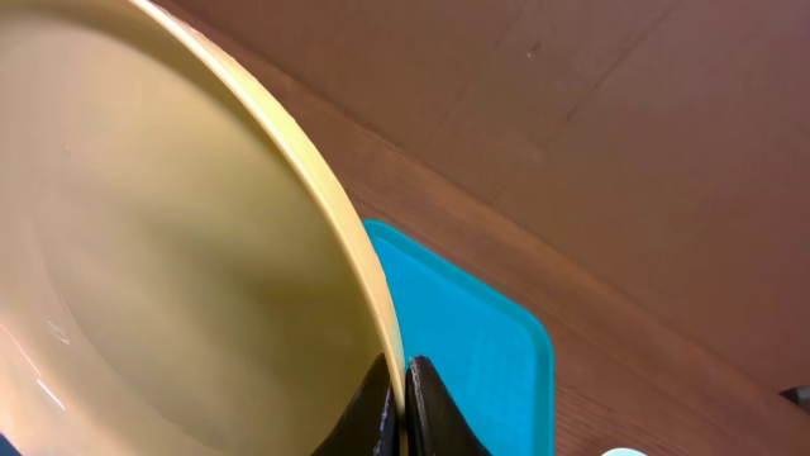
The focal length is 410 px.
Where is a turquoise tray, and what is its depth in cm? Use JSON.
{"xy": [482, 340], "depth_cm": 48.9}
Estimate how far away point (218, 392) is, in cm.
14.0
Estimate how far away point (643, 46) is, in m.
0.504
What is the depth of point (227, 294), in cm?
12.6
